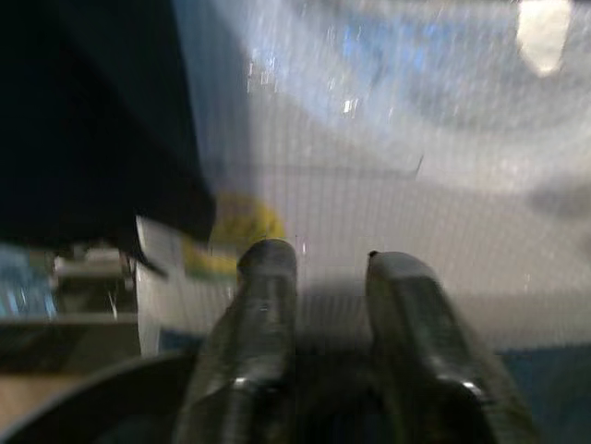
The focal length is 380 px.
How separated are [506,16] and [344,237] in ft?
0.565

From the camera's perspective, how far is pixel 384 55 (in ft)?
0.749

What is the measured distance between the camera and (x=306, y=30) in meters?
0.220

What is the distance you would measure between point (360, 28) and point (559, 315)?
28.9 cm

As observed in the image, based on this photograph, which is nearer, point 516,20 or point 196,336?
point 516,20

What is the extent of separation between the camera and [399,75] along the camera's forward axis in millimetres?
232

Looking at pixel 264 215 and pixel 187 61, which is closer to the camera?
pixel 187 61

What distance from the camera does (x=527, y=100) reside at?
0.242 m

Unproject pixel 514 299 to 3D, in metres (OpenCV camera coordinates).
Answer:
(0.176, 0.063, 0.302)

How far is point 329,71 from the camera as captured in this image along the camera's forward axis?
22.7 cm

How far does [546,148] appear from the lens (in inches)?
10.06

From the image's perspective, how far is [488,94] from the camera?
0.785 feet

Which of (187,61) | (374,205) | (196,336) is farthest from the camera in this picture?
(196,336)

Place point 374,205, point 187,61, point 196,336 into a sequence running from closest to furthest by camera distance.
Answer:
point 187,61, point 374,205, point 196,336

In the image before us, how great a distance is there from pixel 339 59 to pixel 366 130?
4.6 cm

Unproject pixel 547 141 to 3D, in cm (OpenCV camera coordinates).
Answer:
(17.1, -5.5, 25.4)

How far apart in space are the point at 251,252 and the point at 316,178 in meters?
0.165

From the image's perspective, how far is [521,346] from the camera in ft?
1.083

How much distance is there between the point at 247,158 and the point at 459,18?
15.7 cm

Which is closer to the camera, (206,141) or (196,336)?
(206,141)

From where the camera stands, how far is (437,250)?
0.275m

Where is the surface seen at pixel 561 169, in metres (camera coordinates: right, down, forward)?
(0.187, -0.037, 0.262)

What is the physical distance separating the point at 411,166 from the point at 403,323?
0.657 ft
